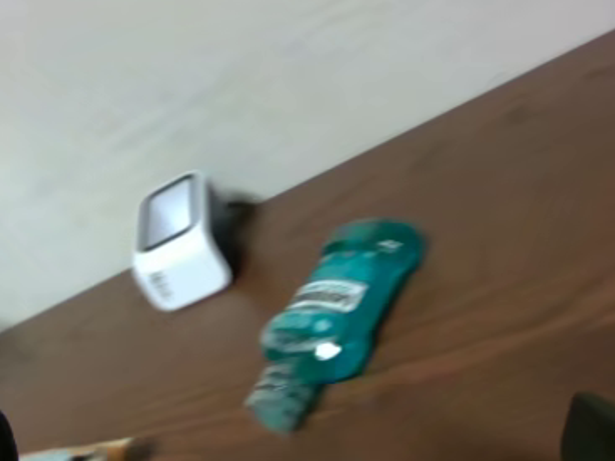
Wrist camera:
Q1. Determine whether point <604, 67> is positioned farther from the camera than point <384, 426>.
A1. Yes

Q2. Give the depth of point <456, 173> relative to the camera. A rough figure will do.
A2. 0.48 m

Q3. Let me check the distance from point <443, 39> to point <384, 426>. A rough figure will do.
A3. 0.39 m

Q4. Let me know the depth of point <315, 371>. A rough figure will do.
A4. 0.34 m

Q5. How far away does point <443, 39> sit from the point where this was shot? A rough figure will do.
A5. 0.55 m

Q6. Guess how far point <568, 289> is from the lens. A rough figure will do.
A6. 0.32 m

